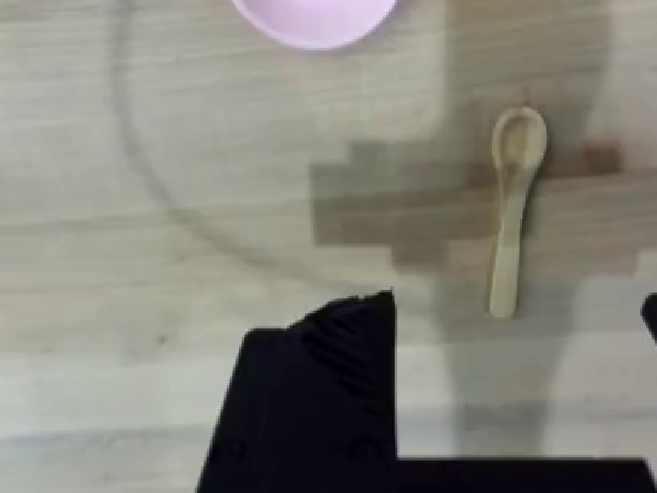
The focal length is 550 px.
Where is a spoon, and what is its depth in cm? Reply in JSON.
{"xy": [519, 136], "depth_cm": 25.5}
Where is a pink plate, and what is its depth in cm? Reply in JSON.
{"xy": [316, 20], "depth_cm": 22.6}
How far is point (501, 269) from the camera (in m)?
0.28
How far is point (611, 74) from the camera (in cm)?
24.4
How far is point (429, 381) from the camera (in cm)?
31.9
